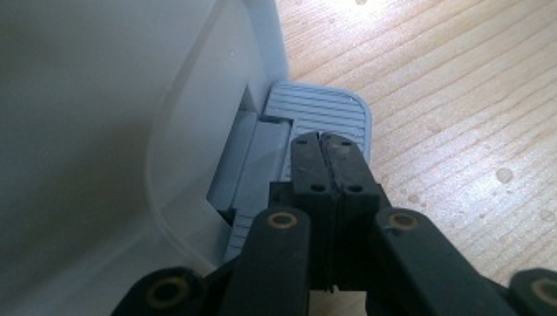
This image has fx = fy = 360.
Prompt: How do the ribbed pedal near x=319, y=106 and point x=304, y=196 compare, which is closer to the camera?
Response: point x=304, y=196

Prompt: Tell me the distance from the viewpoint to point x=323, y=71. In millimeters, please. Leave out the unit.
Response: 155

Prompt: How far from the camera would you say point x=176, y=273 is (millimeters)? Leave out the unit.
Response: 61

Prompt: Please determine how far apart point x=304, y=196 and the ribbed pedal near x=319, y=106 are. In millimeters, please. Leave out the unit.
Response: 61

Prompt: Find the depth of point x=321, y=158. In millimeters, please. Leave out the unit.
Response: 88

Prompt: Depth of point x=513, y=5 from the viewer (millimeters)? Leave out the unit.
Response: 155

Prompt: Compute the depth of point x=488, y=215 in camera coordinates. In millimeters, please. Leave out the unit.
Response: 114

